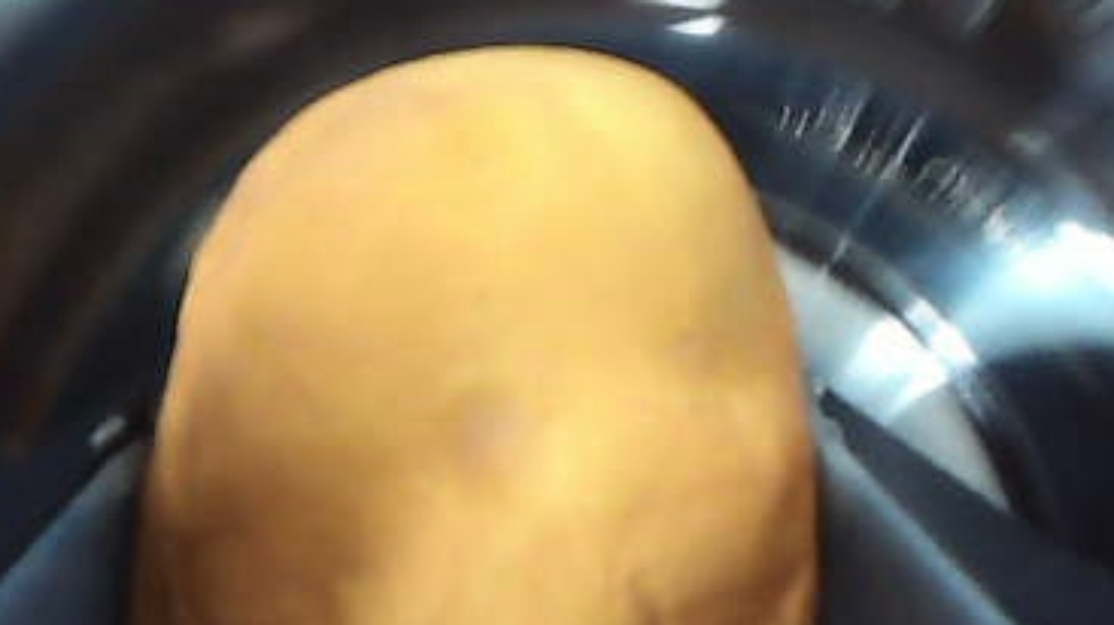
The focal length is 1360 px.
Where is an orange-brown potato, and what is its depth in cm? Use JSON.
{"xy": [484, 489], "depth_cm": 9.1}
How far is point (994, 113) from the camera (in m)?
0.18
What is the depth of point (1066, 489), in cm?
19.6
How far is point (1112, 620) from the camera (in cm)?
8.8
